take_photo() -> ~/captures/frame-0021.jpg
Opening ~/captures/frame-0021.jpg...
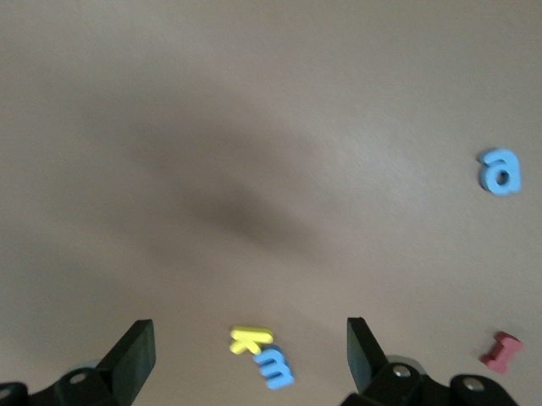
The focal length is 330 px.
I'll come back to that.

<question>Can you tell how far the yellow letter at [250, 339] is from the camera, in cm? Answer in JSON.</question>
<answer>{"estimate_cm": 27.6}</answer>
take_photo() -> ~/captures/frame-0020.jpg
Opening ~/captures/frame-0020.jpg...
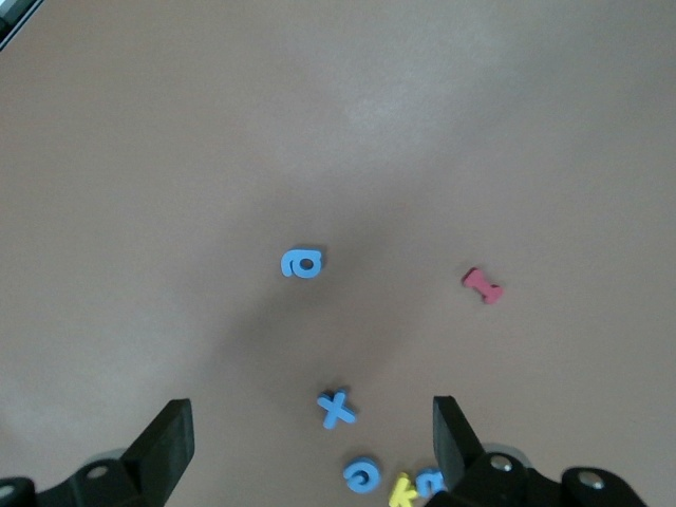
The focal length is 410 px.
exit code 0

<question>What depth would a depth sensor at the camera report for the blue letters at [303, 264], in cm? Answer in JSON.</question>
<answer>{"estimate_cm": 34.8}</answer>
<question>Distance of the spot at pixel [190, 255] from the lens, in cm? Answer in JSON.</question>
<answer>{"estimate_cm": 35.1}</answer>
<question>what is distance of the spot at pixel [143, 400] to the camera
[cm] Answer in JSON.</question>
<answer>{"estimate_cm": 38.0}</answer>
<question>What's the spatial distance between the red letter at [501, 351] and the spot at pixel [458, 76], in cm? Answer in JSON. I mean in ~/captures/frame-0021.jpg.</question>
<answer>{"estimate_cm": 22.3}</answer>
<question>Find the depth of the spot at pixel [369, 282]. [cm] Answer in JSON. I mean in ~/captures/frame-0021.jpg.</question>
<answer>{"estimate_cm": 26.7}</answer>
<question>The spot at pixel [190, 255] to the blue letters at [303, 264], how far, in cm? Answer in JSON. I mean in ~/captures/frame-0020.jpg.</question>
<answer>{"estimate_cm": 9.8}</answer>
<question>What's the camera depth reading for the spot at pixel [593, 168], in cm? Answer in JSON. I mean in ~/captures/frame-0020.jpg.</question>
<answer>{"estimate_cm": 32.9}</answer>
